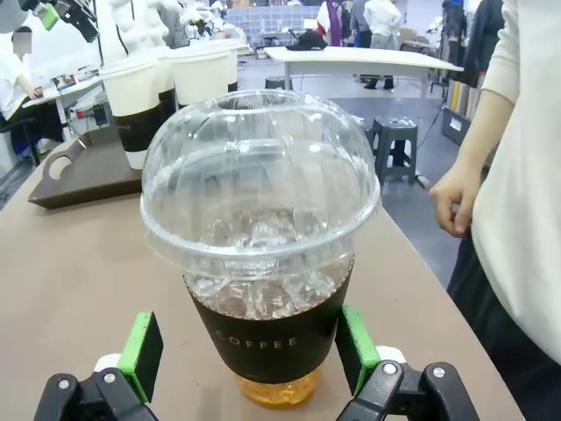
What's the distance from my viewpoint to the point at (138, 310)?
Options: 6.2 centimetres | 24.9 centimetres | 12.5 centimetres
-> 24.9 centimetres
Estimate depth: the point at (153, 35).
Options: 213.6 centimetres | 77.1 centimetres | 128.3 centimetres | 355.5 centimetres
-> 213.6 centimetres
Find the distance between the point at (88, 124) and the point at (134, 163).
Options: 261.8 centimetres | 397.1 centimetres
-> 261.8 centimetres
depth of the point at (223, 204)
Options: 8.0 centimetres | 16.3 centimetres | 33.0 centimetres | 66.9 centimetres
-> 8.0 centimetres
